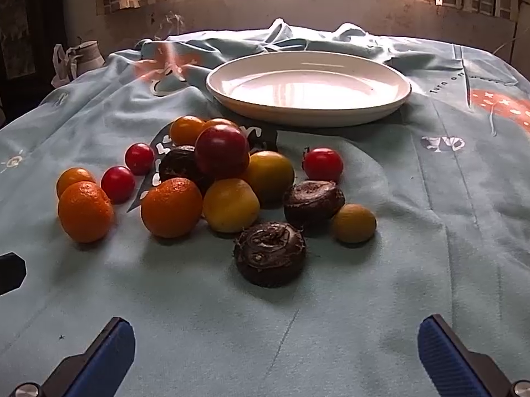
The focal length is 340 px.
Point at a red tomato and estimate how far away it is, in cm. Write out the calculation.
Pixel: (324, 164)
Endpoints: (302, 162), (343, 166)
Apparent size = sqrt((343 - 302)^2 + (166 - 162)^2) = 41 px
True size: about 3.3 cm
Distance = focal length * true size / apparent size = 340 * 3.3 / 41 = 27.4 cm
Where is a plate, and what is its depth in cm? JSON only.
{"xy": [317, 89], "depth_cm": 42.2}
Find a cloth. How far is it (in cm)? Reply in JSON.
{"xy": [508, 229], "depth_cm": 20.8}
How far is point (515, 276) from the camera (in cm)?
16.6
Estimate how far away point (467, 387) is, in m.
0.07
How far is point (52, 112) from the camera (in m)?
0.43
